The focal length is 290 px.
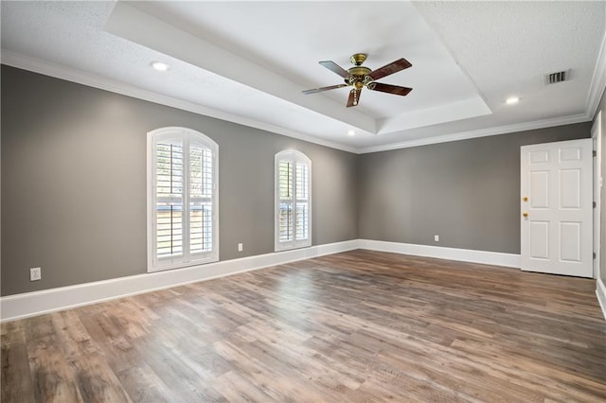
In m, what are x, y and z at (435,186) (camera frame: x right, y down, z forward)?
(2.91, -0.32, 6.31)

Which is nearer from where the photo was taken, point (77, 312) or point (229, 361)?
point (229, 361)

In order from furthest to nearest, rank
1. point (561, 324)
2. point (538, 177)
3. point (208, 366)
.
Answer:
point (538, 177)
point (561, 324)
point (208, 366)

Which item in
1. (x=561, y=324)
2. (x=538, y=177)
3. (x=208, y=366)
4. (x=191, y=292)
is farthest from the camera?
(x=538, y=177)

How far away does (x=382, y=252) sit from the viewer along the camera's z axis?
6949 millimetres

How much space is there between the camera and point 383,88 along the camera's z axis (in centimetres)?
341

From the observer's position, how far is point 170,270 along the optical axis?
405 centimetres

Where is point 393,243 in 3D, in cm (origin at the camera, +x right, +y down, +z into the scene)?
(218, 102, 693)

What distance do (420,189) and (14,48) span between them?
675 cm

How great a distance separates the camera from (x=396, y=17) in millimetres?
2646

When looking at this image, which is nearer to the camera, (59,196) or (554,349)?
(554,349)

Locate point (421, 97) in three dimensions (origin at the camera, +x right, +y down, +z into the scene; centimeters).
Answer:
(194, -169, 468)

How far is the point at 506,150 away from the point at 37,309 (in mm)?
7401

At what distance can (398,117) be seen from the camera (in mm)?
5648

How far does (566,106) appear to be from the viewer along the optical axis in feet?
14.2

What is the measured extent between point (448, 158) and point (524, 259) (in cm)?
236

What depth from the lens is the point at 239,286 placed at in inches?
161

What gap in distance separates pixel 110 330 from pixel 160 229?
1.55 meters

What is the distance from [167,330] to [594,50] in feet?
15.9

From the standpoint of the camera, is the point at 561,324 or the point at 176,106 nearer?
the point at 561,324

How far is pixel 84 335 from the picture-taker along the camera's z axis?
2559mm

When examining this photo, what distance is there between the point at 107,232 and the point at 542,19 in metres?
4.86

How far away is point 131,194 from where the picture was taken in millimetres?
3705
